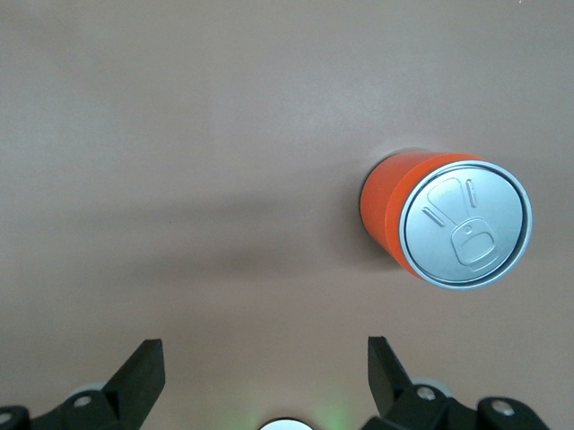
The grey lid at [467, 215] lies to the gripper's right.
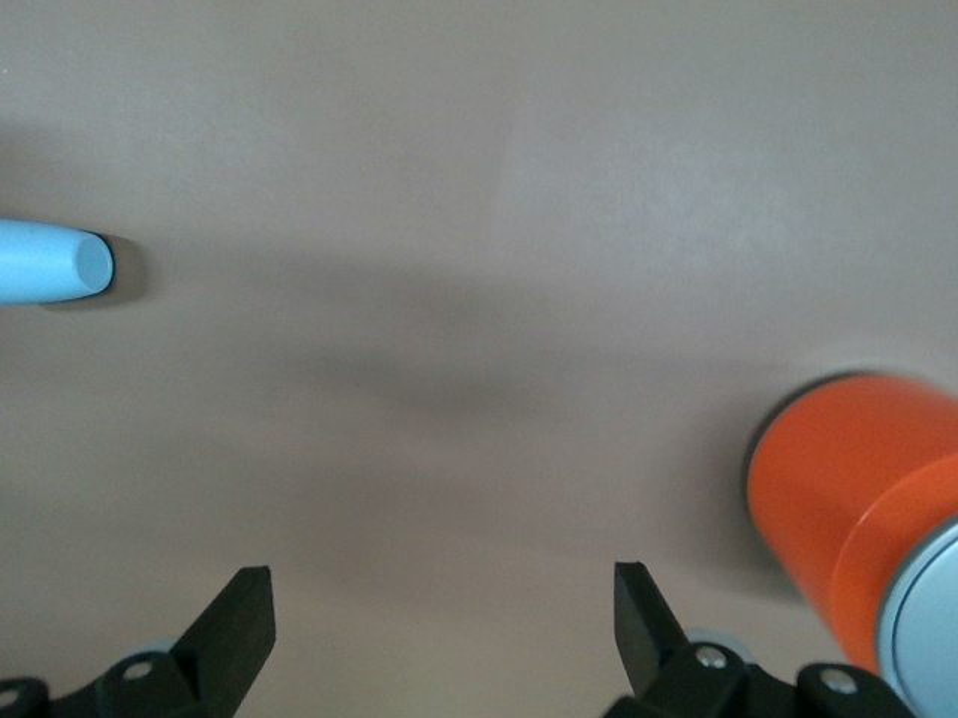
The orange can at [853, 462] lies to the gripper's right.
